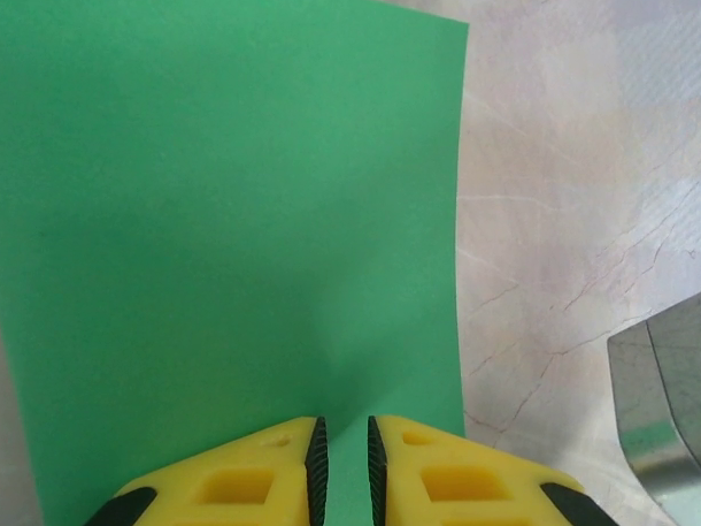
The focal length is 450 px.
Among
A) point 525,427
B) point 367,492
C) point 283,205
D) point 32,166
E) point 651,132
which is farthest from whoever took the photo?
point 651,132

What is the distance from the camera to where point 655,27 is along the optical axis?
0.602 ft

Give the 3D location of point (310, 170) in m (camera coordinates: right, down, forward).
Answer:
(-0.008, -0.018, 0.088)

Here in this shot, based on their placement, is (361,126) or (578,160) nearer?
(361,126)

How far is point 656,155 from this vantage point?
7.73 inches

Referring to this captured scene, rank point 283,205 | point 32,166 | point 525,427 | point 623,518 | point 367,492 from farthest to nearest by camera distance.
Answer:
1. point 623,518
2. point 525,427
3. point 367,492
4. point 283,205
5. point 32,166

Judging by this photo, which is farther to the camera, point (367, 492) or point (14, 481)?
point (367, 492)

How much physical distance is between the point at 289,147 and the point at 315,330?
0.118 ft

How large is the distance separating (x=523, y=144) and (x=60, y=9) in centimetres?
11.5

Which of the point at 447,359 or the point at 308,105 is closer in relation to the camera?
the point at 308,105

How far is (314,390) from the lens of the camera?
0.092 meters

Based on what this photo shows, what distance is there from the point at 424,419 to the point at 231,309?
63 millimetres

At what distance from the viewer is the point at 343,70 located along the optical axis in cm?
9.1

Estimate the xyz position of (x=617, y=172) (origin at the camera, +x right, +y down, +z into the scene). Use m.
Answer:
(0.102, -0.035, 0.174)

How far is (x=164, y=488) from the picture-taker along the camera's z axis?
61mm

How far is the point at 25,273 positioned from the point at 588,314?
0.174m

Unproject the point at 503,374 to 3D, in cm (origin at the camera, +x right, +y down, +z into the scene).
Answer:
(4.6, 3.4, 13.7)

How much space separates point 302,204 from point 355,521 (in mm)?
74

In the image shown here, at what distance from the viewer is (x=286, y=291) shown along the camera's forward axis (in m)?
0.085

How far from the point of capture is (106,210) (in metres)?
0.065

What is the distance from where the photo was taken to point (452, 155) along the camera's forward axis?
114 millimetres

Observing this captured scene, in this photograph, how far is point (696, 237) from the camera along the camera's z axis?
242mm
